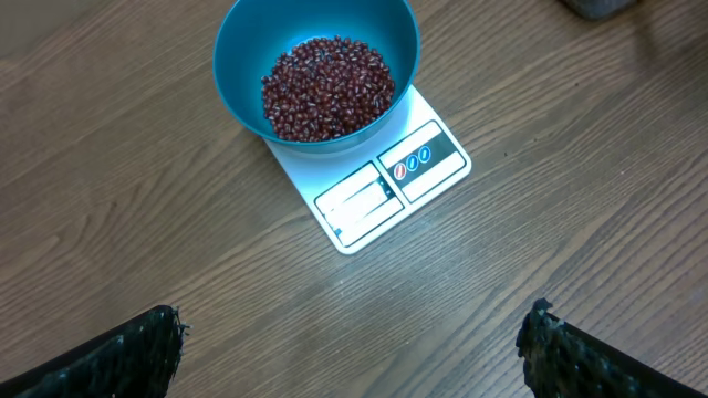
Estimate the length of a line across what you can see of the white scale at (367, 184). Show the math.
Real size ≈ 15.4 cm
Edges: (304, 201), (436, 113)
Apparent size = √((436 - 304)² + (201 - 113)²) = 159 px
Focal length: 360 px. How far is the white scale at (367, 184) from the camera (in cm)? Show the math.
Depth = focal length · real size / apparent size = 360 · 15.4 / 159 = 34.9 cm
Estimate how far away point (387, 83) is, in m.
0.34
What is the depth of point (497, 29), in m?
0.39
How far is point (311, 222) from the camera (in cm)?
35.9
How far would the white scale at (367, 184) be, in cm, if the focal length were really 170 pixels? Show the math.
Depth = focal length · real size / apparent size = 170 · 15.4 / 159 = 16.5 cm
